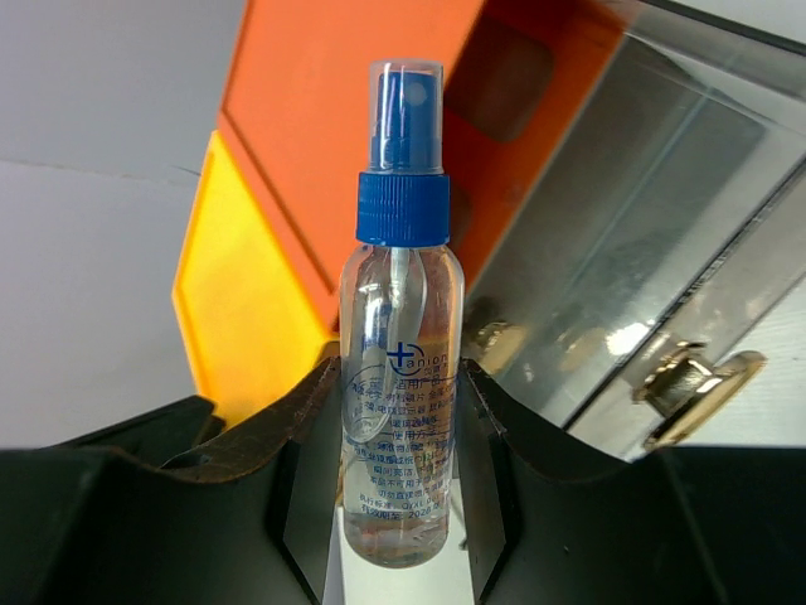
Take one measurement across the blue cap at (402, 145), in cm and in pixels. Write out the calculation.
Actual size: about 4.1 cm
Opposite edges: (402, 62), (402, 246)
Size in pixels = 246 - 62 = 184 px
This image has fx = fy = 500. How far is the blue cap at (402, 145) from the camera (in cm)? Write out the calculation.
Depth = focal length * actual size / size in pixels = 500 * 4.1 / 184 = 11.1 cm
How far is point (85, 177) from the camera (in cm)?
60.5
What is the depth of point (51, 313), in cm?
55.1
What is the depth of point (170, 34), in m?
0.443
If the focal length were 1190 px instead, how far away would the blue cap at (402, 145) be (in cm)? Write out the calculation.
Depth = focal length * actual size / size in pixels = 1190 * 4.1 / 184 = 26.5 cm
